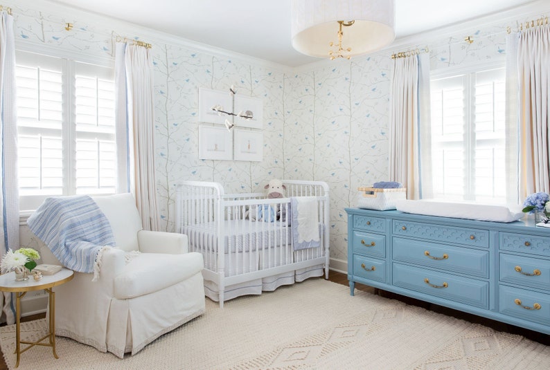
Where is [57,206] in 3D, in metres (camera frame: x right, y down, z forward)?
(-1.46, 0.14, 2.41)

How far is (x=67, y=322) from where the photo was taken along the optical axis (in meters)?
2.37

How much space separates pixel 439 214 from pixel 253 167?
222 centimetres

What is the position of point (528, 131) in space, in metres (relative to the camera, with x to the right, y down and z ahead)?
(1.89, -0.40, 2.67)

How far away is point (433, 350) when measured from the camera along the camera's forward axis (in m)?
2.23

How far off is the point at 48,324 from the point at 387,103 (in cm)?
344

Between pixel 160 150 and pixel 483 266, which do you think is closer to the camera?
pixel 483 266

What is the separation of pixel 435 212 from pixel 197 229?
1.96m

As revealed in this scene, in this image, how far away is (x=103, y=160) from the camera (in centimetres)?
312

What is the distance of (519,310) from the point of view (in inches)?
90.0

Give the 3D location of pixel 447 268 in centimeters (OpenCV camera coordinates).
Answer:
(126, 61, 262)

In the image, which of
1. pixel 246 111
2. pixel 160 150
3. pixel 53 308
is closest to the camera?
pixel 53 308

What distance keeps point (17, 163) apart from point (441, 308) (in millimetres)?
3492

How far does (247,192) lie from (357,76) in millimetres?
1785

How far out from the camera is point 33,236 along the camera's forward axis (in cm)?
278

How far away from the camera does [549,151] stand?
2.59 metres

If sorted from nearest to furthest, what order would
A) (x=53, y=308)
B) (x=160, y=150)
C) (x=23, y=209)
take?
(x=53, y=308), (x=23, y=209), (x=160, y=150)

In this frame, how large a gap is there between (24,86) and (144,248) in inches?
60.8

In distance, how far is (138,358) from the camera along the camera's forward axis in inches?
83.5

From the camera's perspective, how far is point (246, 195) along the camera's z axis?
3.99m

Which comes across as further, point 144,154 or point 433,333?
point 144,154

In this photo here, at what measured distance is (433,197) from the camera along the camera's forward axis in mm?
3293

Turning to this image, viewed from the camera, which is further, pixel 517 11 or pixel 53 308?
pixel 517 11
